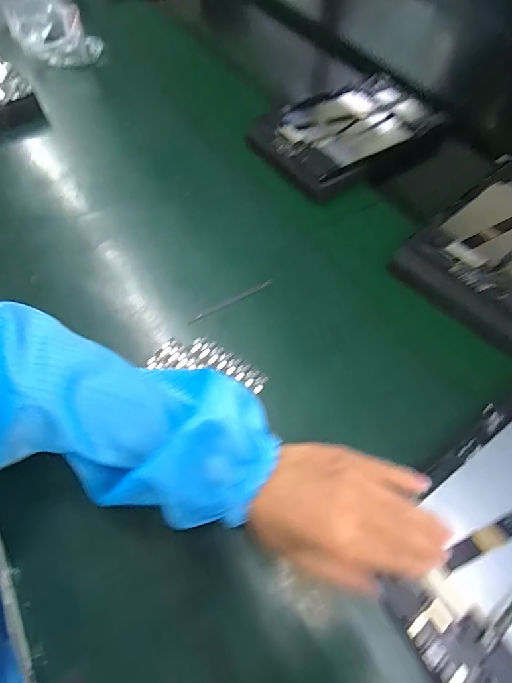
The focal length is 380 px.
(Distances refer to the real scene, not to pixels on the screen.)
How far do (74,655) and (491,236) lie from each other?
52.0 cm

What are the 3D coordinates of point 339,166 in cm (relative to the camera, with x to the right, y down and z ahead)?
(10.4, -21.8, 47.7)

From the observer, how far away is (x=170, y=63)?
1042 millimetres

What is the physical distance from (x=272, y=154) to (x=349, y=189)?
0.11 m

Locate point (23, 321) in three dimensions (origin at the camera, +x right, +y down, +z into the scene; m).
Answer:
(-0.150, -0.013, 0.247)

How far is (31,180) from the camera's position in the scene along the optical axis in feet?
1.56

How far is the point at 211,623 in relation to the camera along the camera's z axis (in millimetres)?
261

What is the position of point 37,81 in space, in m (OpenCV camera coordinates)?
(-0.372, -0.443, 0.650)

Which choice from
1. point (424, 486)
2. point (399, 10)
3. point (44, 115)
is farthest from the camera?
point (399, 10)

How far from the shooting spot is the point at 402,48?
108.9cm

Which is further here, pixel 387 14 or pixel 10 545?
pixel 387 14

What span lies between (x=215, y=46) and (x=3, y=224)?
0.93 meters

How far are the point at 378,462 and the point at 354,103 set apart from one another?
20.71 inches

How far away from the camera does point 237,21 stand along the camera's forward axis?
3.585ft

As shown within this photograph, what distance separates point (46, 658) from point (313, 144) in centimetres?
56.1

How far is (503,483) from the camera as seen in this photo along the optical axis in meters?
0.28

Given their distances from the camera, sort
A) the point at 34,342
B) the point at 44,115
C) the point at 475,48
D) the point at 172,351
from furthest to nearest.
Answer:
the point at 475,48, the point at 44,115, the point at 172,351, the point at 34,342

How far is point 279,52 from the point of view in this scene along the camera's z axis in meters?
1.10

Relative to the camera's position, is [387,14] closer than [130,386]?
No

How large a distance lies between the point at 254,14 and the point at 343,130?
0.85 metres

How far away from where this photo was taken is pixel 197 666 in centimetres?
25.0

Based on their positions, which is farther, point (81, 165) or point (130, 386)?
point (81, 165)

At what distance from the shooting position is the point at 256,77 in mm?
1132
